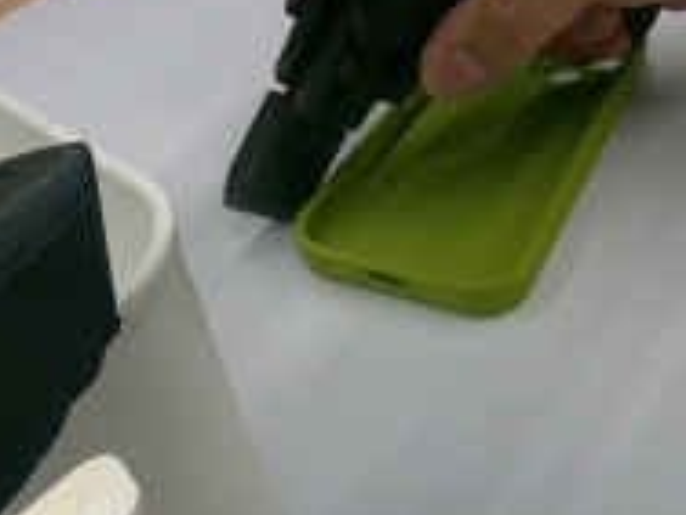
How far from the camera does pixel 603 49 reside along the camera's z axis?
24.3cm

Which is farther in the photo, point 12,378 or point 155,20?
point 155,20

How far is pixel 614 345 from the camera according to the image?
8.13 inches

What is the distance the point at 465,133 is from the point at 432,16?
0.273ft

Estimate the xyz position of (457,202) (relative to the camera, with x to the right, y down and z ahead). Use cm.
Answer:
(3.8, -1.8, 25.7)

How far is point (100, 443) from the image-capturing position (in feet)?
0.402

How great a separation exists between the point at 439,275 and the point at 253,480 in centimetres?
8.5

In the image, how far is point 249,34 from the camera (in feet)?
1.246

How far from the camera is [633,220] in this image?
23.8cm

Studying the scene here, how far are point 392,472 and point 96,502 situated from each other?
7.3cm

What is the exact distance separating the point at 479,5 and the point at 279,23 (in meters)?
0.202

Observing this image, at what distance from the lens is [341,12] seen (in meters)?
0.235

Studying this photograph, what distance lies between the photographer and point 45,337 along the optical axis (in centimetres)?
8.2

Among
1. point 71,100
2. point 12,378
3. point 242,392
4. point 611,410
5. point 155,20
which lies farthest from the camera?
point 155,20

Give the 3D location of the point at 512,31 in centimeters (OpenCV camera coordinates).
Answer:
(4.4, -5.8, 19.7)

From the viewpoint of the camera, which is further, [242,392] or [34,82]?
[34,82]

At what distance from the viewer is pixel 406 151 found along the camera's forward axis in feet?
0.921

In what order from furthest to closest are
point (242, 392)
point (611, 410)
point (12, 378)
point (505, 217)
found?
1. point (505, 217)
2. point (242, 392)
3. point (611, 410)
4. point (12, 378)

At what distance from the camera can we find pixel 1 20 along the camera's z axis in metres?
0.453

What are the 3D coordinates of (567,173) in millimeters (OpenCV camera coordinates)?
(72, -27, 249)

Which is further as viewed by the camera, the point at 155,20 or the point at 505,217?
the point at 155,20

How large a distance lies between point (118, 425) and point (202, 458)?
0.078ft
